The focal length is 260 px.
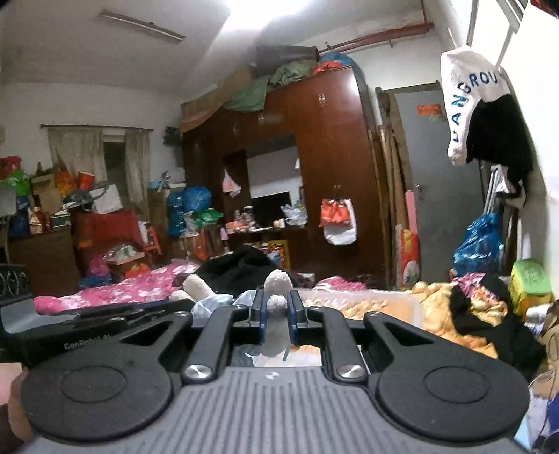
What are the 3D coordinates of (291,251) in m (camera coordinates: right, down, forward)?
(0.156, 0.192, 2.916)

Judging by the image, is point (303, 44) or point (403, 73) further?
point (303, 44)

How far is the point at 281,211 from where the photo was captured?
310.9 centimetres

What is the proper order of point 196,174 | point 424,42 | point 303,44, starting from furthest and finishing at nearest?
1. point 196,174
2. point 303,44
3. point 424,42

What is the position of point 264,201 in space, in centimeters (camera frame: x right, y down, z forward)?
(-16.3, -41.7, 327.2)

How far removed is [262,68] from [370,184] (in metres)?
1.94

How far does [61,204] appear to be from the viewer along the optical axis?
2165 millimetres

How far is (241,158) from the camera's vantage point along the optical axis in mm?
3497

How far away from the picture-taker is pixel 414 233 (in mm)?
2352

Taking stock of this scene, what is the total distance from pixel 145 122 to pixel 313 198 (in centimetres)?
292.4

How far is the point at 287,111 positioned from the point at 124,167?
95.21 inches

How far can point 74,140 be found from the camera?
2537 millimetres

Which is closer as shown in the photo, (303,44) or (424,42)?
(424,42)

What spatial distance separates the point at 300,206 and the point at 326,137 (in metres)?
0.88

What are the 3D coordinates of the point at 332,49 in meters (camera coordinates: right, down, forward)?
(0.660, -2.238, 2.533)

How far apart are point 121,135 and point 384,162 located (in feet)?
11.71

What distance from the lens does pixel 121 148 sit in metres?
3.18

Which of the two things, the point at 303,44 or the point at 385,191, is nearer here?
the point at 385,191

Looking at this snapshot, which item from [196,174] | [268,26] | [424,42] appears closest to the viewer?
[424,42]

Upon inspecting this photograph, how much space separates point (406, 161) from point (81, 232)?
359.9 cm

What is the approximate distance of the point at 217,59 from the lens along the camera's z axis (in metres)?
2.98

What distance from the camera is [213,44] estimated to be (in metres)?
2.64

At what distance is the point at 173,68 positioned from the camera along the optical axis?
2971mm
